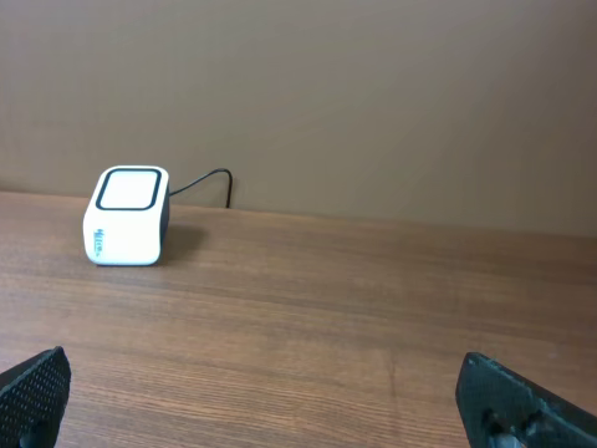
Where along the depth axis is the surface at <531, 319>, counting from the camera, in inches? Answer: 17.3 in
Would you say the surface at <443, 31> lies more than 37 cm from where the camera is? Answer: yep
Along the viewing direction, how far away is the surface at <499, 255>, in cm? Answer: 56.2 cm
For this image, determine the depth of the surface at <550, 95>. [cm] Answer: 54.7 cm
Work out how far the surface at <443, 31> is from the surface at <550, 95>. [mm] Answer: 164 mm
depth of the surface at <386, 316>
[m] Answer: 0.422 m
